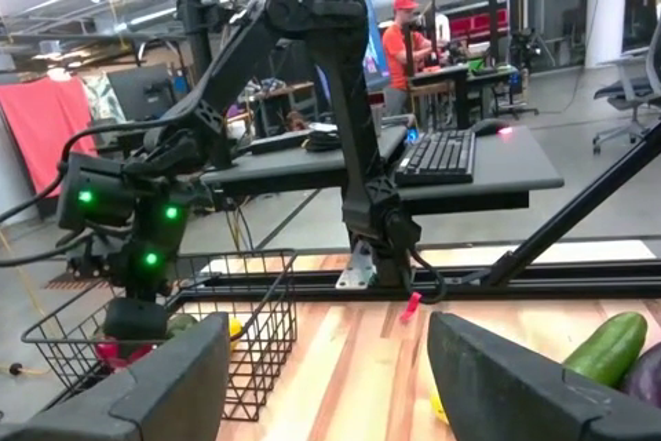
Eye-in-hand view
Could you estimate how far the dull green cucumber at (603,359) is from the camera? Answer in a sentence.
Relative to the camera, the dull green cucumber at (603,359) sits at a depth of 415 mm.
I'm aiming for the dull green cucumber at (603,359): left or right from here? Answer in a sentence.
The lateral correction needed for the dull green cucumber at (603,359) is to the right.
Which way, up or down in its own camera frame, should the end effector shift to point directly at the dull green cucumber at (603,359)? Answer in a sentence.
In image space, the end effector points at the dull green cucumber at (603,359) after moving down.
